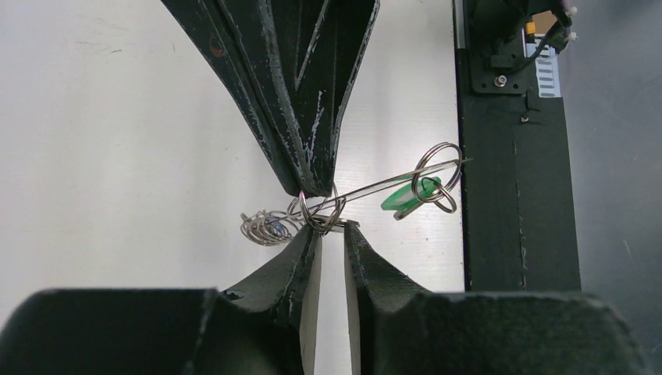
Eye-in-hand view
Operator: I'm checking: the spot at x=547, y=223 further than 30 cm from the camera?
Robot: Yes
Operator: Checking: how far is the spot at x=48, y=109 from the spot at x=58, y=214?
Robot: 12.6 cm
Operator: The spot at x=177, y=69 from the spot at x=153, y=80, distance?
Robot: 3.2 cm
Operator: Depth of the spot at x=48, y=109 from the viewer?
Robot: 39.4 cm
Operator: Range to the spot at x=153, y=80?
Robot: 40.2 cm
